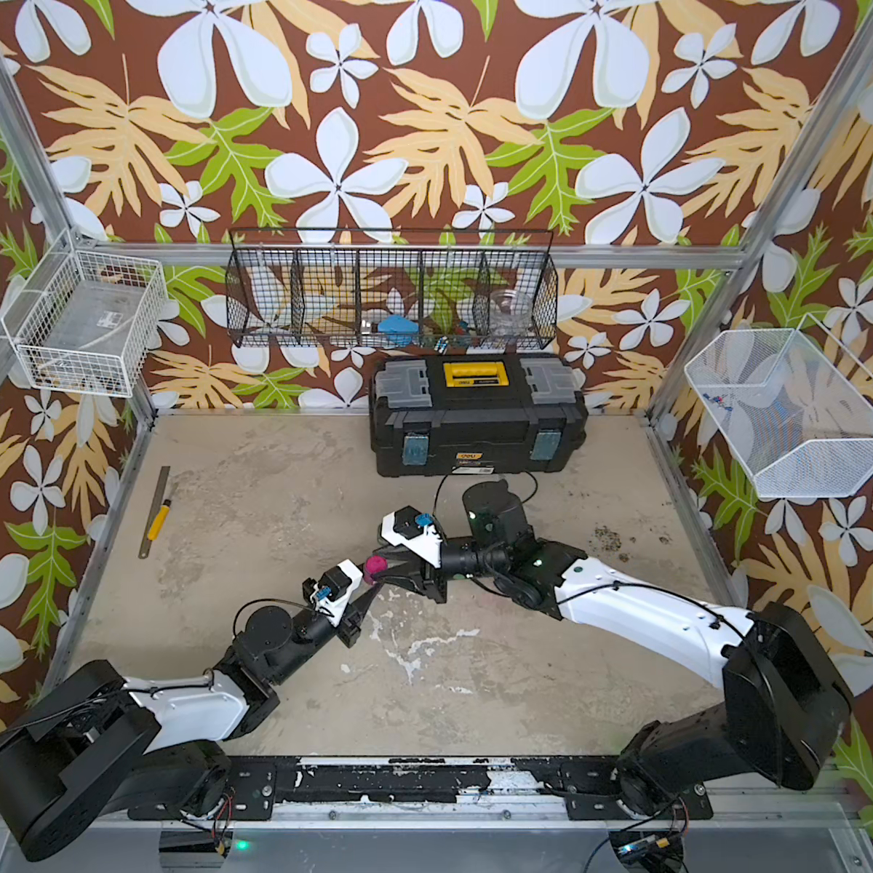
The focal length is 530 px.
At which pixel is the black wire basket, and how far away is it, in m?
(361, 289), 0.986 m
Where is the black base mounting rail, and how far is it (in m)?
(588, 788), 0.757 m
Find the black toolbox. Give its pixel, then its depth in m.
(430, 414), 0.986 m
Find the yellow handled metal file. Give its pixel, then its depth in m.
(162, 508), 1.055 m
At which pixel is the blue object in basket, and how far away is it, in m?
(401, 330), 0.959 m
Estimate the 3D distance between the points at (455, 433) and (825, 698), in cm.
65.1
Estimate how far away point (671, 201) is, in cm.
89.5
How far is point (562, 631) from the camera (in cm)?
91.6
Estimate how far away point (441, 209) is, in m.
0.904
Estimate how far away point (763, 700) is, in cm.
42.1
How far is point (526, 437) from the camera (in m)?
1.012
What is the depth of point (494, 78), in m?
0.757
